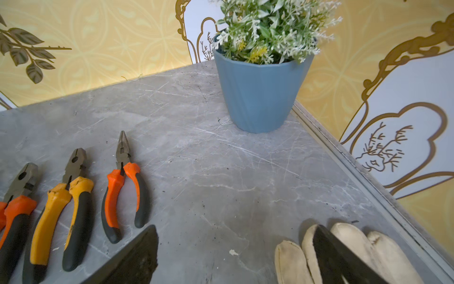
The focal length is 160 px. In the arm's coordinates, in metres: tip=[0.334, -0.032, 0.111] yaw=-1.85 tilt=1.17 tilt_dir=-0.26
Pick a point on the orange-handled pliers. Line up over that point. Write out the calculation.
Orange-handled pliers: at (128, 168)
Spot straight below the gripper: (237, 259)
Error right in the image ≈ -0.153 m
Error up in the image ≈ 0.097 m
Image right, in the arm's axes = (cos(yaw), sin(yaw)) = (cos(-1.85), sin(-1.85)) = (-0.276, -0.961)
Image up, in the arm's axes = (-sin(yaw), cos(yaw)) = (0.961, -0.276)
Move = error right × image right + error up × image up = -0.153 × (-0.276, -0.961) + 0.097 × (0.961, -0.276) = (0.135, 0.120) m
New position = tip + move = (0.334, -0.032) + (0.135, 0.120) = (0.469, 0.088) m
Length of the move = √(0.135² + 0.120²) = 0.181 m
Lined up already (within 0.02 m)? 0.181 ≥ 0.02, so no
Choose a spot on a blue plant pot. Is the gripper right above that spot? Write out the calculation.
Blue plant pot: at (260, 89)
Spot straight below the gripper: (237, 259)
Error right in the image ≈ 0.035 m
Error up in the image ≈ 0.157 m
Image right, in the arm's axes = (cos(yaw), sin(yaw)) = (cos(-1.85), sin(-1.85)) = (-0.276, -0.961)
Image up, in the arm's axes = (-sin(yaw), cos(yaw)) = (0.961, -0.276)
Move = error right × image right + error up × image up = 0.035 × (-0.276, -0.961) + 0.157 × (0.961, -0.276) = (0.141, -0.077) m
New position = tip + move = (0.334, -0.032) + (0.141, -0.077) = (0.475, -0.109) m
Length of the move = √(0.141² + (-0.077)²) = 0.161 m
Lined up (within 0.02 m)? 0.161 ≥ 0.02, so no
